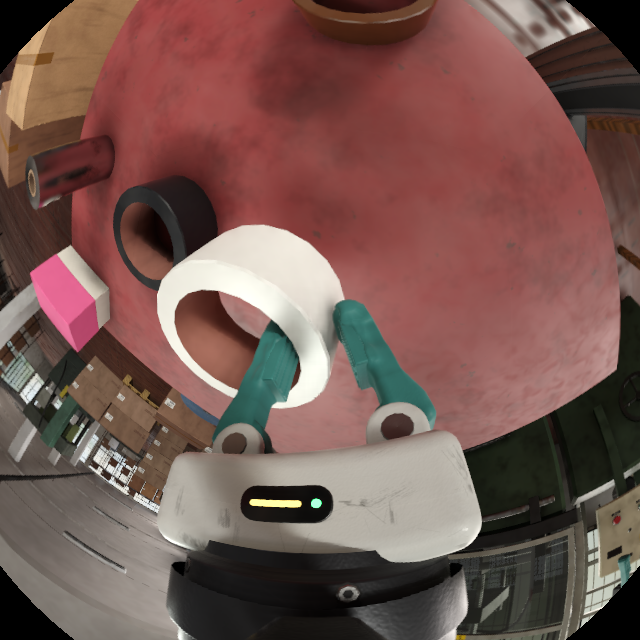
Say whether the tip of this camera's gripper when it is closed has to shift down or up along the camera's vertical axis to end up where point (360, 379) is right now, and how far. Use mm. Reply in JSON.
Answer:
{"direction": "down", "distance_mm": 20}

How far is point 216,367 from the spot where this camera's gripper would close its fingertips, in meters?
0.08

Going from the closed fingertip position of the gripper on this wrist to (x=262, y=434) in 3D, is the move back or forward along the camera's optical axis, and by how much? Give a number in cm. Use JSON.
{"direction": "back", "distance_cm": 4.9}

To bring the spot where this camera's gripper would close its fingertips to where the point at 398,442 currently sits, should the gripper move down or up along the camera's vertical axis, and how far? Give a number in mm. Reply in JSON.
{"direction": "down", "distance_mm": 22}

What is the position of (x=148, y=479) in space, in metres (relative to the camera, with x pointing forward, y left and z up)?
(2.679, 2.822, -2.625)

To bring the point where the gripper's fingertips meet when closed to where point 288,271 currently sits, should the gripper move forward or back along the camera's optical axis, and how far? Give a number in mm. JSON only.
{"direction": "back", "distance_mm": 24}

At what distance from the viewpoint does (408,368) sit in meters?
0.25

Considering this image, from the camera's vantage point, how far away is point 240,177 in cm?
16.6

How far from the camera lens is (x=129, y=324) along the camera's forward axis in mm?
342

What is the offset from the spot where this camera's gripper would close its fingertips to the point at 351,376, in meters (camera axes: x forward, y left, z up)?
(0.158, -0.038, -0.064)

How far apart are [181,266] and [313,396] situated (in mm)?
93

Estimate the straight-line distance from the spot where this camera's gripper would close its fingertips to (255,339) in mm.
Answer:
75

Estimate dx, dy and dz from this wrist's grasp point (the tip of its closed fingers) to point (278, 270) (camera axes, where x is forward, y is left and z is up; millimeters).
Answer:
(-27, 16, 23)

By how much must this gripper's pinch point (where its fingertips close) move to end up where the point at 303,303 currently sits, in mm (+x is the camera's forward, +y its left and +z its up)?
(-28, 6, 9)

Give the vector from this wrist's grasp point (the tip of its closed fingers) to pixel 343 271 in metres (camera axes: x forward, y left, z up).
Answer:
(0.078, -0.021, 0.044)

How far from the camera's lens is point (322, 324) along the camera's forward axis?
4.04 inches

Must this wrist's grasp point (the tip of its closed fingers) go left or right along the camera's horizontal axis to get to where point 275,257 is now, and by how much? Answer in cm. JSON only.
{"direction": "left", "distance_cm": 1.8}

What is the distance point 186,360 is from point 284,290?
0.312 feet

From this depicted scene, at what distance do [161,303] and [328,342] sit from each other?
91mm

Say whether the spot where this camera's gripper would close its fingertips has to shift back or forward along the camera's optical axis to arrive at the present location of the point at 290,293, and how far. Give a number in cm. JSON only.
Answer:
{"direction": "back", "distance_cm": 3.0}
